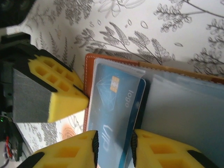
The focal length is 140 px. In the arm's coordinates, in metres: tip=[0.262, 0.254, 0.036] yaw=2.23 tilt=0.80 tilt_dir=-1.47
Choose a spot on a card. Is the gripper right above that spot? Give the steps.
Card: at (115, 105)
Spot straight below the gripper: (122, 131)
Error right in the picture: about -0.008 m
Error up in the picture: about 0.019 m
Picture right, in the arm's axes = (cos(yaw), sin(yaw)) = (cos(2.23), sin(2.23)) = (-0.612, 0.790)
Picture up, in the arm's axes = (-sin(yaw), cos(yaw)) = (-0.790, -0.612)
Move = error right * picture right + error up * picture up = -0.008 * (-0.612, 0.790) + 0.019 * (-0.790, -0.612) = (-0.010, -0.018) m
New position = tip + move = (0.262, 0.254) + (-0.010, -0.018) = (0.252, 0.236) m
Distance to move = sqrt((-0.010)^2 + (-0.018)^2) = 0.021 m
Lined up (within 0.02 m)? 0.021 >= 0.02, so no
